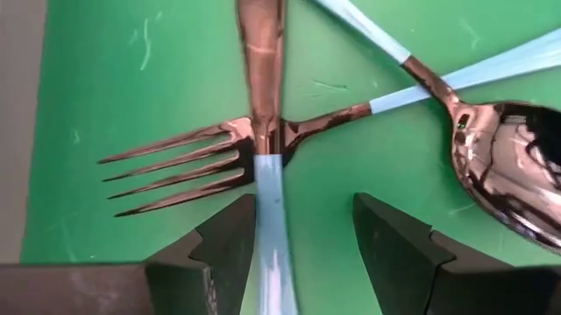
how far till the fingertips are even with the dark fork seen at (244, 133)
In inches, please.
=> Roughly 0.2 in.
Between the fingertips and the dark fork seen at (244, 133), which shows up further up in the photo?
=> The dark fork seen at (244, 133) is further up in the photo.
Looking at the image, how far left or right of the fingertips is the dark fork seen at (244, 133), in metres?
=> 0.024 m to the left, roughly.
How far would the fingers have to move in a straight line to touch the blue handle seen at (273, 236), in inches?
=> Around 0.7 in to the blue handle seen at (273, 236).
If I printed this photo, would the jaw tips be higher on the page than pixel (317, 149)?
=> No.
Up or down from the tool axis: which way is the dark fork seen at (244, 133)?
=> To aim directly at the dark fork seen at (244, 133), the end effector must shift, in its own frame, up.
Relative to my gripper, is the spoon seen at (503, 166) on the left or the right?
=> I'm going with right.
